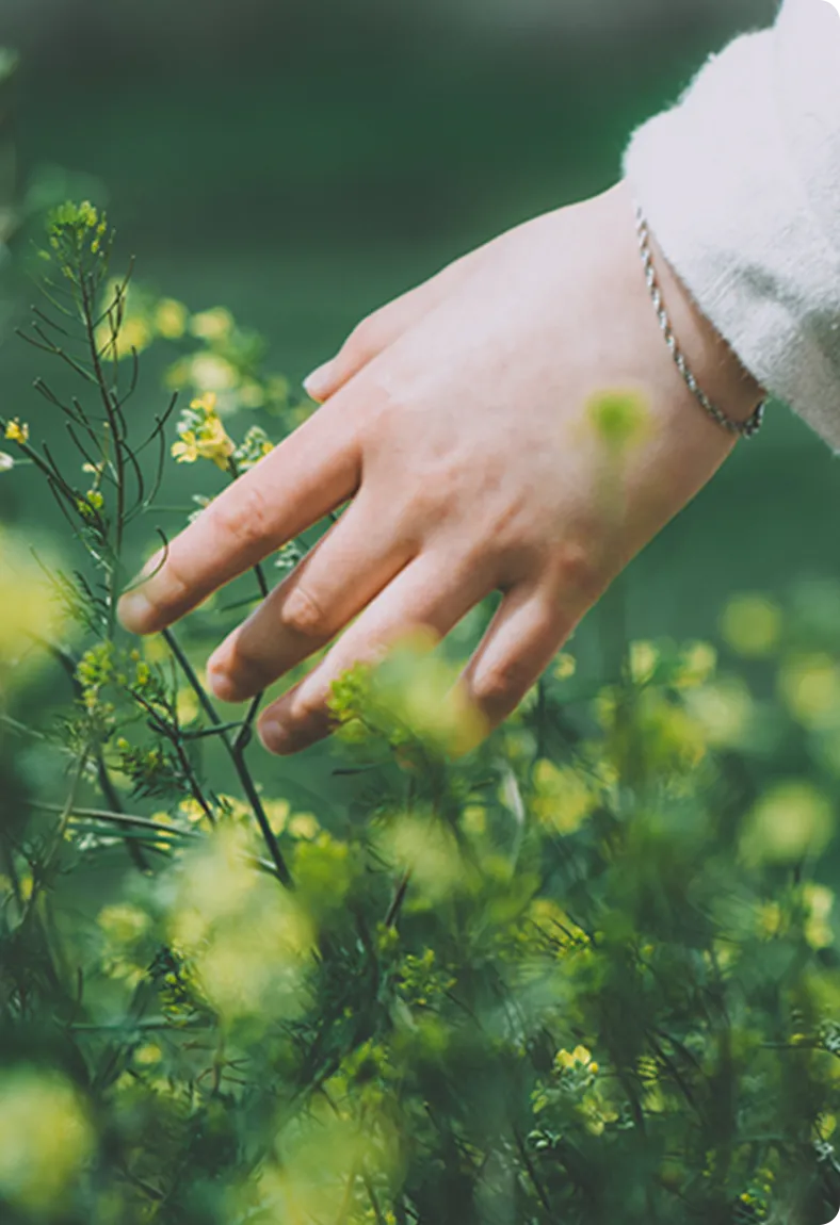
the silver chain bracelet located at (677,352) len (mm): 65
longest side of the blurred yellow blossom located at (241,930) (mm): 35
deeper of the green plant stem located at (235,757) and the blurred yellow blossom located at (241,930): green plant stem
